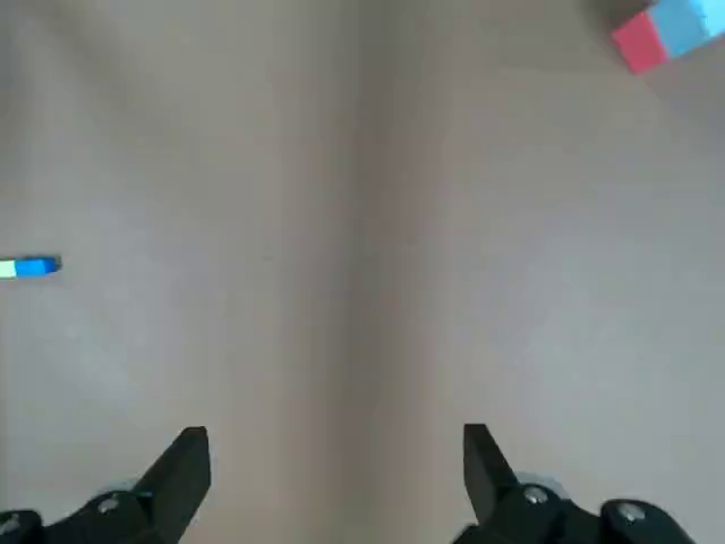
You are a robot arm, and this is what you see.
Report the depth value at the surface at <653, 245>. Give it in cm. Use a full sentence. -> From the viewpoint of this photo, the surface at <653, 245> is 56.8 cm away.
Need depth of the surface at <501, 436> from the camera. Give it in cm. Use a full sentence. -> The camera sees the surface at <501, 436> at a depth of 61.5 cm.
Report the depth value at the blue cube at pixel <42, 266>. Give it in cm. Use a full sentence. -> Relative to the camera, the blue cube at pixel <42, 266> sits at a depth of 56.5 cm.
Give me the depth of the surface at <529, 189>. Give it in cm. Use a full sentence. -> The estimated depth of the surface at <529, 189> from the camera is 56.0 cm.
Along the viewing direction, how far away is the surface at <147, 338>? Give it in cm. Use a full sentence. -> Seen from the camera, the surface at <147, 338> lies at a depth of 60.4 cm.
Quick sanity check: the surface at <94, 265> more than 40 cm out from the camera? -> Yes
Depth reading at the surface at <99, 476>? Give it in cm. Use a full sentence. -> Relative to the camera, the surface at <99, 476> sits at a depth of 63.6 cm.
